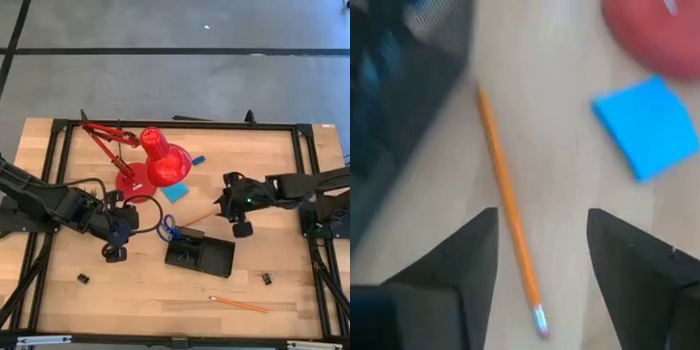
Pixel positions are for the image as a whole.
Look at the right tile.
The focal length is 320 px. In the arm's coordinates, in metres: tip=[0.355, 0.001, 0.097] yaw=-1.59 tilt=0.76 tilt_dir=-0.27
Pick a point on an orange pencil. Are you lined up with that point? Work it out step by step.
Orange pencil: at (507, 208)
Going straight down, the gripper lands at: (483, 262)
Error right in the picture ≈ 0.014 m
Error up in the picture ≈ 0.036 m
Picture right, in the arm's axes = (cos(yaw), sin(yaw)) = (cos(-1.59), sin(-1.59)) = (-0.019, -1.000)
Picture up, in the arm's axes = (-sin(yaw), cos(yaw)) = (1.000, -0.019)
Move = error right · picture right + error up · picture up = 0.014 · (-0.019, -1.000) + 0.036 · (1.000, -0.019) = (0.036, -0.015) m
Goal = tip + move = (0.355, 0.001) + (0.036, -0.015) = (0.391, -0.014) m
Distance to move = √(0.036² + (-0.015)²) = 0.039 m
Lined up (within 0.02 m)? 0.039 ≥ 0.02, so no
